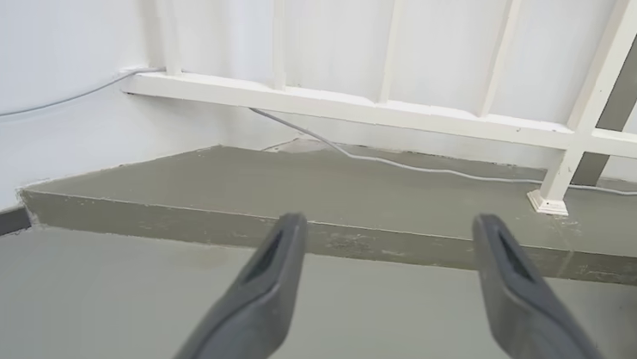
1. Work out how far the spot at pixel (133, 338) is from the camera's viewpoint. In inches, please. Roughly is fine.
25 inches
2. In terms of distance from the camera, does the spot at pixel (419, 15) exceed the spot at pixel (376, 312)? Reply YES or NO.
YES
3. How far back from the lens is the spot at pixel (416, 142) (inches)? Roughly is fine.
41 inches
4. Camera distance of the spot at pixel (3, 226) (inches)? Roughly is fine.
31 inches
5. How far does the spot at pixel (399, 144) lie from the point of view of this shot (inches)? Roughly is fine.
42 inches
